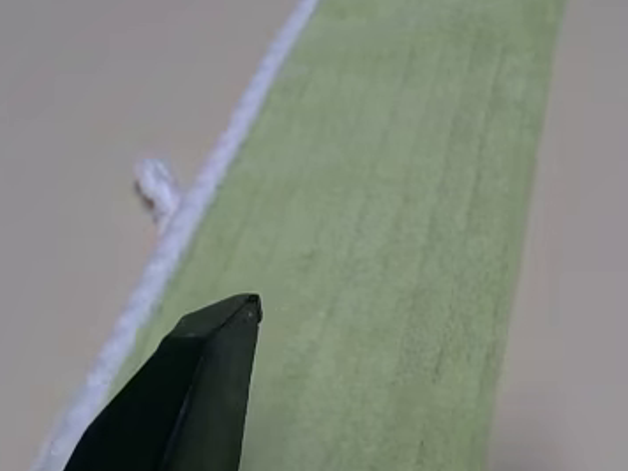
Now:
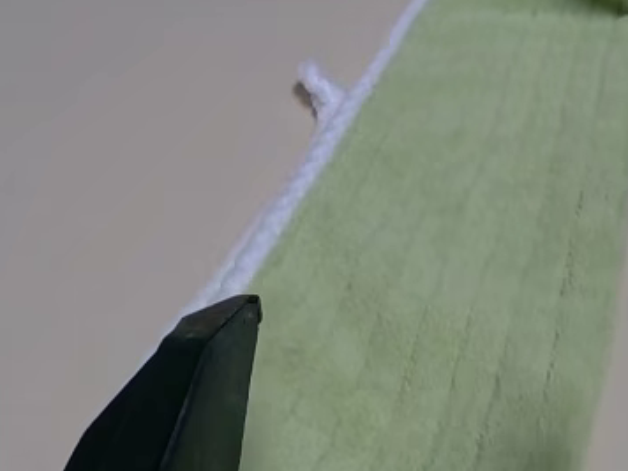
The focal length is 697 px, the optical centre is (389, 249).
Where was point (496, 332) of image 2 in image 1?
[464, 322]
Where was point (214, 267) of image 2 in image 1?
[189, 255]
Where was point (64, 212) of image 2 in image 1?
[40, 198]
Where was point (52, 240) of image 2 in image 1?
[29, 228]
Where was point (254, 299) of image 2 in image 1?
on the gripper
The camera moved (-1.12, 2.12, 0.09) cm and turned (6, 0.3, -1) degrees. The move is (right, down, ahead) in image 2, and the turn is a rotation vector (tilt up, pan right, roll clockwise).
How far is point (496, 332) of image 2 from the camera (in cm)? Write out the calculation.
Match in image 1: (464, 322)
Lens distortion: small
Without the rotation = (464, 322) rotated by (-6, -0.3, 1) degrees = (460, 398)
Shift in y = 398 − 332 = 66 px
Pixels from centre = 398 − 249 = 149 px
Depth = (focal length × move down − pixels from centre × move ahead) / shift = (697 × 2.12 − 149 × 0.09) / 66 = (1477.64 − 13.41) / 66 = 1464.23 / 66 = 22.2 cm
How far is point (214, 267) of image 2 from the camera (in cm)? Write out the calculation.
Match in image 1: (189, 255)
Lens distortion: small
Without the rotation = (189, 255) rotated by (-6, -0.3, 1) degrees = (183, 325)
Shift in y = 325 − 267 = 58 px
Pixels from centre = 325 − 249 = 76 px
Depth = (focal length × move down − pixels from centre × move ahead) / shift = (697 × 2.12 − 76 × 0.09) / 58 = (1477.64 − 6.84) / 58 = 1470.8 / 58 = 25.4 cm
